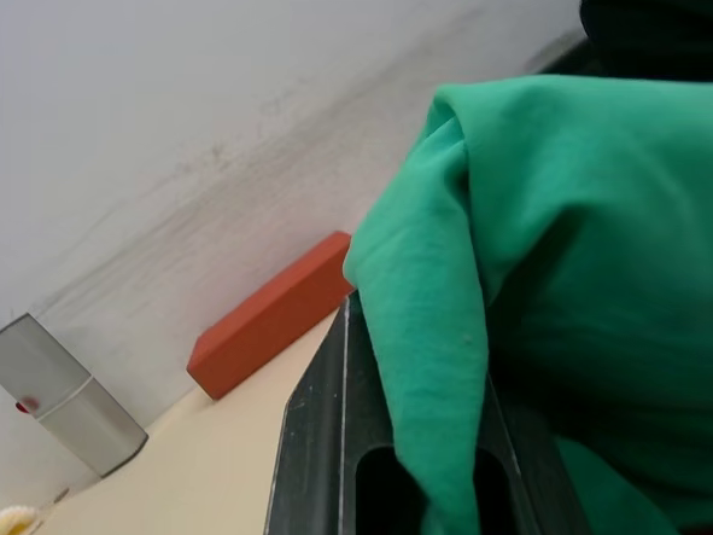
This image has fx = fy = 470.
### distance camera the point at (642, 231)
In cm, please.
6.3

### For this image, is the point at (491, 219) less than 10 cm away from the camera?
yes

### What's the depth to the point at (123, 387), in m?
0.653

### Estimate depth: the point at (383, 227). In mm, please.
72

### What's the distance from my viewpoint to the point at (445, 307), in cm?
6.1

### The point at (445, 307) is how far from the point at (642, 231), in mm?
29

